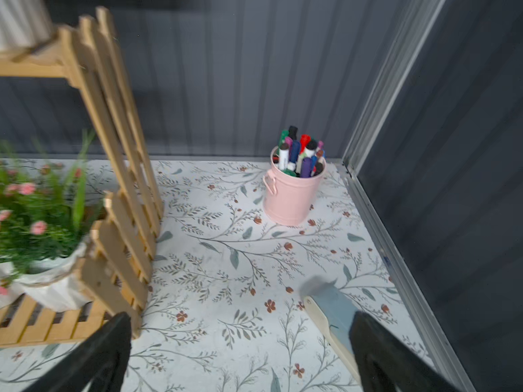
How far am I from the slatted wooden rack located at column 81, row 57, measured at the fingertips?
9.1 inches
In which lateral direction, left or right, does the pink plant located at column 39, row 227 sit relative to the gripper?
left
if the hand moves 10 inches straight ahead, does it still fall short of the pink plant located at column 39, row 227
Reply YES or NO.
NO
